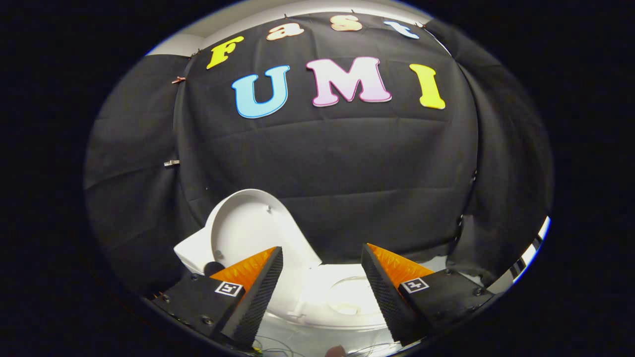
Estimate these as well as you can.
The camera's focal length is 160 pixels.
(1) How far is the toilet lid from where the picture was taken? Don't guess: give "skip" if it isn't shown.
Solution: 35.3 cm
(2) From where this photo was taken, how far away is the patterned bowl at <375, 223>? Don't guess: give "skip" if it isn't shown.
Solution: skip
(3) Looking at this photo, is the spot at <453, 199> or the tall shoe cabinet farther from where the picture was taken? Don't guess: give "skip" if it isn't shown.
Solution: skip
